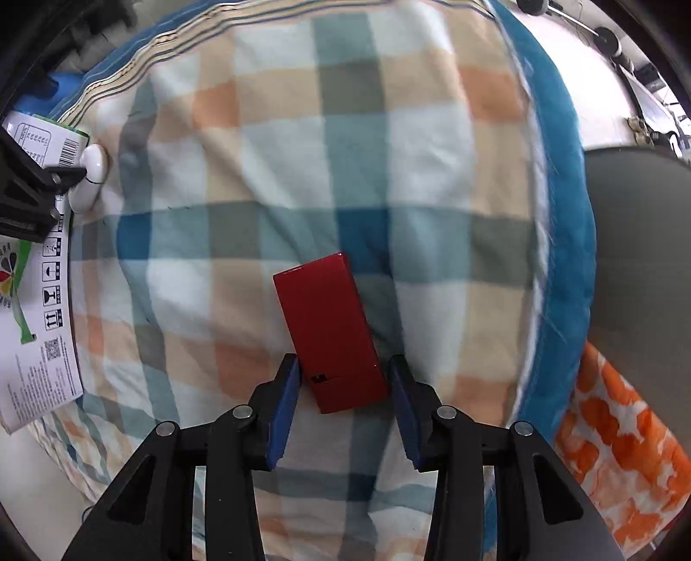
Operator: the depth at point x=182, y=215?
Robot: About 11.2 centimetres
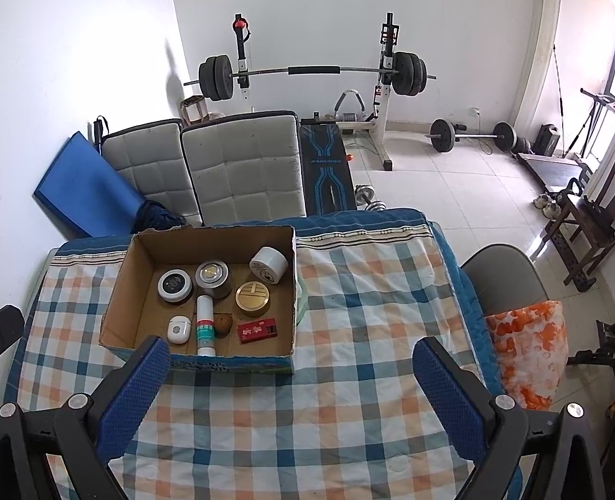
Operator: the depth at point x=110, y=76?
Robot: About 89.3 centimetres
